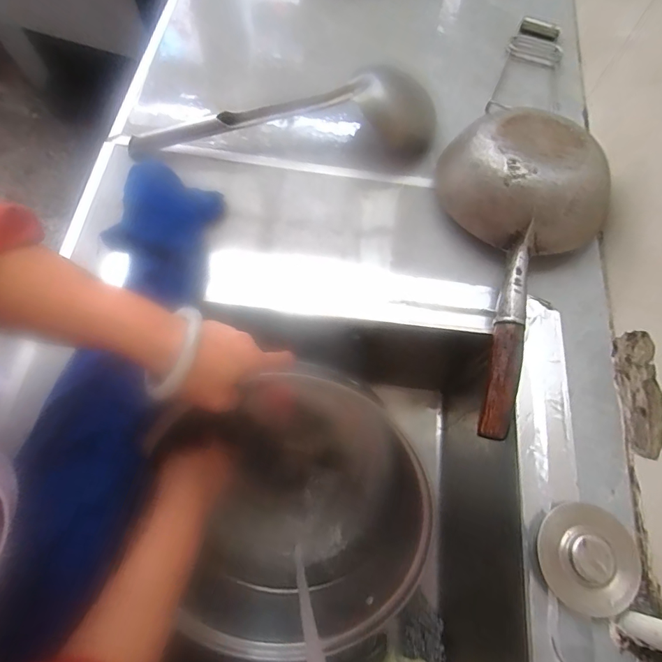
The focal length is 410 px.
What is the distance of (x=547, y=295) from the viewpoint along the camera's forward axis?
0.452 m

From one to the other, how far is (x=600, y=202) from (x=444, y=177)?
15.8 cm

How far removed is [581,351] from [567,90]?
0.389 metres

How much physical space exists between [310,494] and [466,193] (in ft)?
1.312

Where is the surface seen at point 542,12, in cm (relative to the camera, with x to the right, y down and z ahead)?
(31.7, -47.6, 61.7)

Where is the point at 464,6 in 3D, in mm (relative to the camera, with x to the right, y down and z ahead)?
(206, -500, 636)

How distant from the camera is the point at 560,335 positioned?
43.9cm

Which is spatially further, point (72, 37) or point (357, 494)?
point (72, 37)

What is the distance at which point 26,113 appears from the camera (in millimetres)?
1581

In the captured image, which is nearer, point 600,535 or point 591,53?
point 600,535

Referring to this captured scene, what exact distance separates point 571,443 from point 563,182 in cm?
25.5

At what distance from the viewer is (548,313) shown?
1.464 feet

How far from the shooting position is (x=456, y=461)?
59.2 cm

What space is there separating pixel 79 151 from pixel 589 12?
1580 millimetres

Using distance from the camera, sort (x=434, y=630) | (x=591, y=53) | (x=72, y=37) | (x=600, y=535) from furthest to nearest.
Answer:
(x=72, y=37), (x=591, y=53), (x=434, y=630), (x=600, y=535)

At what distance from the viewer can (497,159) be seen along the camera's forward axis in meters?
0.422

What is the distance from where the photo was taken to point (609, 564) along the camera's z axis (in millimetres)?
345

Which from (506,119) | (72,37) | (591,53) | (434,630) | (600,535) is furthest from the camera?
(72,37)

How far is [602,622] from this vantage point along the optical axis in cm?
34.1

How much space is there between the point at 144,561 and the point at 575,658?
1.171ft

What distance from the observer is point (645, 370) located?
39.2cm

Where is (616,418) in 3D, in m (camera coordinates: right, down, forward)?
(0.282, 0.086, 0.407)

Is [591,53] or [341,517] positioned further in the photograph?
[591,53]
